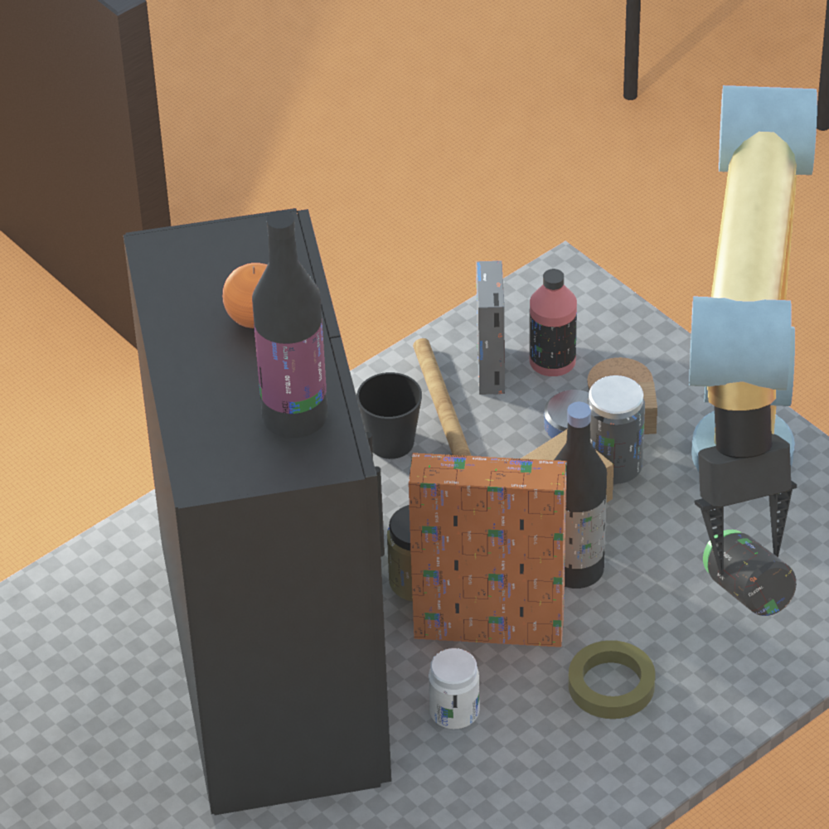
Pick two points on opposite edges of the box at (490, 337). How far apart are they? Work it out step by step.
Physical size ~ 19.4 cm
Opposite edges: (490, 261), (491, 394)
Size in the image = sqrt((491 - 490)**2 + (394 - 261)**2) = 133 px
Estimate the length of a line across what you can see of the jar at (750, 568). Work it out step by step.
Physical size ~ 7.1 cm
Opposite edges: (731, 594), (767, 548)
Size in the image = sqrt((767 - 731)**2 + (594 - 548)**2) = 58 px
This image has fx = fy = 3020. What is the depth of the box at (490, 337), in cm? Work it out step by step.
Distance = focal length * physical size / size in the image = 3020 * 19.4 / 133 = 440.5 cm
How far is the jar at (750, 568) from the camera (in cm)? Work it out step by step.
Distance = focal length * physical size / size in the image = 3020 * 7.1 / 58 = 369.7 cm
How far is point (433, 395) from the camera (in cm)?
426.9
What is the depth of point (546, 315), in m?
4.239
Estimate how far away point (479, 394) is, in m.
4.296
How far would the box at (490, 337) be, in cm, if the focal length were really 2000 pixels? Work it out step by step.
Distance = focal length * physical size / size in the image = 2000 * 19.4 / 133 = 291.7 cm
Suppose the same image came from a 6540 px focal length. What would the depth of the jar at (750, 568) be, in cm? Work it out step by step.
Distance = focal length * physical size / size in the image = 6540 * 7.1 / 58 = 800.6 cm
